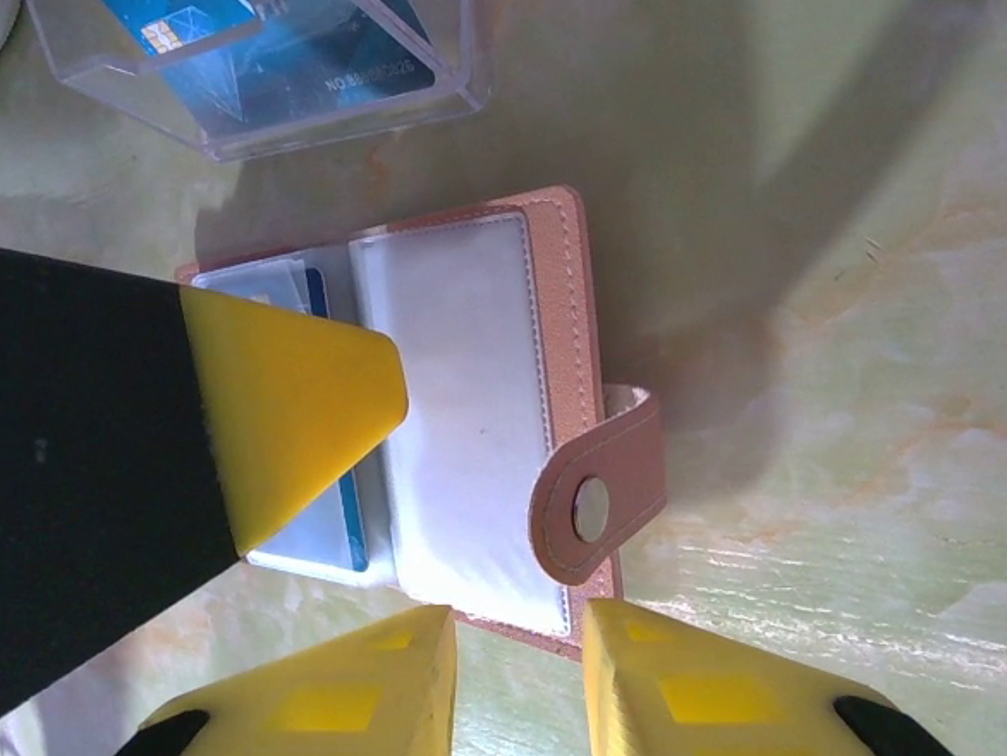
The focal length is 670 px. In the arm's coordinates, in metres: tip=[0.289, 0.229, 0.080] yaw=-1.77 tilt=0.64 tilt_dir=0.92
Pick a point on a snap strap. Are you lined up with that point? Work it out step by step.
Snap strap: pixel (597, 506)
Going straight down, the gripper lands at: (686, 490)
Gap right in the picture ~ 0.003 m
Gap up in the picture ~ 0.014 m (measured parallel to the ground, though from here the point appears below the landing spot)
Picture right, in the arm's axes = (cos(yaw), sin(yaw)) = (cos(-1.77), sin(-1.77)) = (-0.198, -0.980)
Picture up, in the arm's axes = (-sin(yaw), cos(yaw)) = (0.980, -0.198)
Move = gap right * picture right + gap up * picture up = 0.003 * (-0.198, -0.980) + 0.014 * (0.980, -0.198) = (0.013, -0.006) m
Target = tip + move = (0.289, 0.229) + (0.013, -0.006) = (0.302, 0.223) m
Length of the move = sqrt(0.013**2 + (-0.006)**2) = 0.014 m
Lined up (within 0.02 m)? 0.014 < 0.02, so yes
